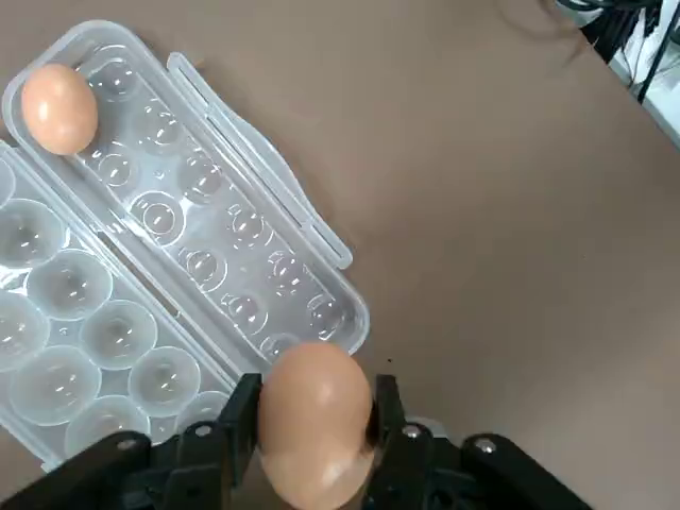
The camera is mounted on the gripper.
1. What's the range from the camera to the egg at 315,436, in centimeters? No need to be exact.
13 centimeters.
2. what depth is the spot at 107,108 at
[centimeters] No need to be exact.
30 centimeters.
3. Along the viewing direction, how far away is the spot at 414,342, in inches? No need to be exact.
14 inches.
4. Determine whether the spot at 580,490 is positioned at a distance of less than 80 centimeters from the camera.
Yes.
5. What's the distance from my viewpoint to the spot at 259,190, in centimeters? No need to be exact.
31 centimeters.
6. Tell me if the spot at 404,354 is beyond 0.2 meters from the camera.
Yes.
